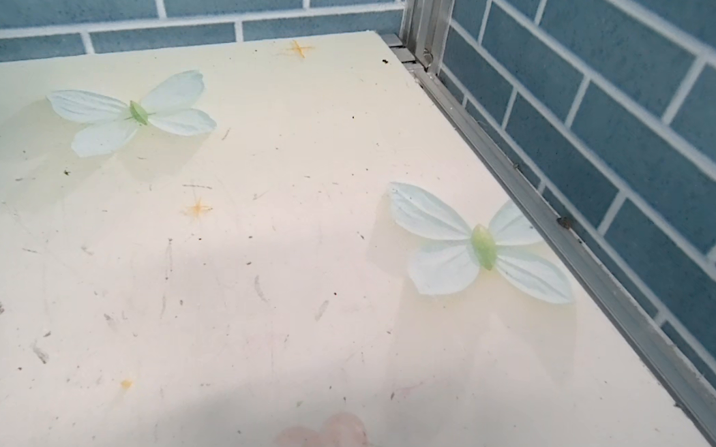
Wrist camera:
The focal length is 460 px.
[request] camera to the spot at (339, 81) distance pls
Use m.
[reply] 0.380
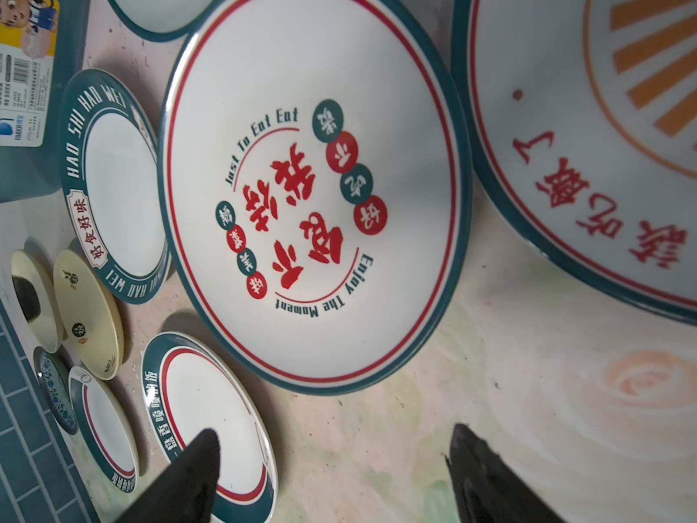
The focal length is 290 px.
[request] camera to the spot at (671, 249) distance pls
Use m.
[reply] 0.105
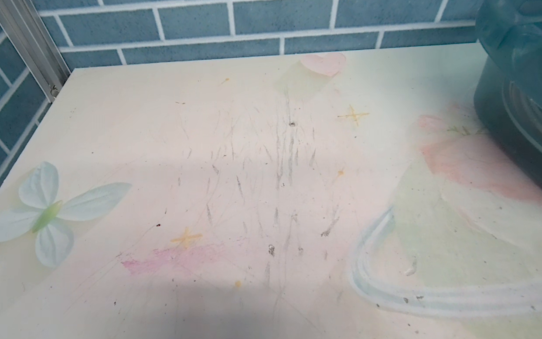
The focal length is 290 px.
[request] camera to the spot at (247, 175) distance pls
Use m.
[reply] 0.254
